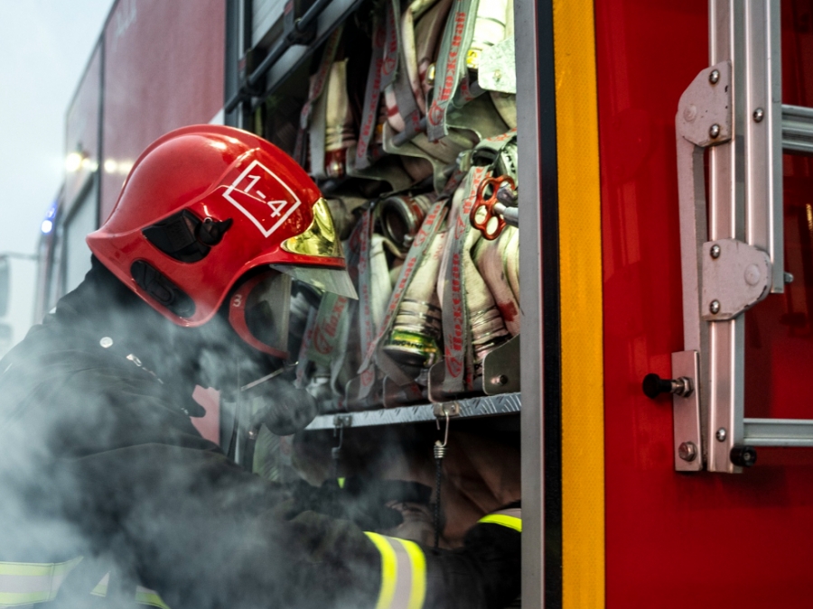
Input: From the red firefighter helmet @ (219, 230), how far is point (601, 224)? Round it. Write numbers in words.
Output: Twenty-two inches
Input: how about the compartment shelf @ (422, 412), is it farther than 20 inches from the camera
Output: Yes
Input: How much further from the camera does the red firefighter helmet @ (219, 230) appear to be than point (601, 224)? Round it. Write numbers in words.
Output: Fifteen inches
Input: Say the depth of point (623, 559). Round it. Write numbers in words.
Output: Thirty-three inches
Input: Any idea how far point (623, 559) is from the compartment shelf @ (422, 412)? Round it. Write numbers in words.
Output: Eighteen inches
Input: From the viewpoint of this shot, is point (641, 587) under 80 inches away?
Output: Yes
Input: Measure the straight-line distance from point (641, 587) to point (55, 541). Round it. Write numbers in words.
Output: Twenty-five inches
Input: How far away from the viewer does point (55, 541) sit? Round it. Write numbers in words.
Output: Forty inches
